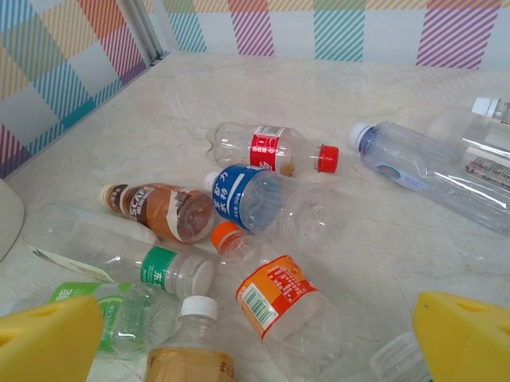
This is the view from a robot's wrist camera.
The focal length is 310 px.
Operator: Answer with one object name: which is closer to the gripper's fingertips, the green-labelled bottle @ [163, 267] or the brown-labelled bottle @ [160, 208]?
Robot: the green-labelled bottle
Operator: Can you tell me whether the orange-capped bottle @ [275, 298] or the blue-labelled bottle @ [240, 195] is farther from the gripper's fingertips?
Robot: the blue-labelled bottle
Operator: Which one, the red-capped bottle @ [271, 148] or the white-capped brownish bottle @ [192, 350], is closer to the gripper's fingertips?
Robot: the white-capped brownish bottle
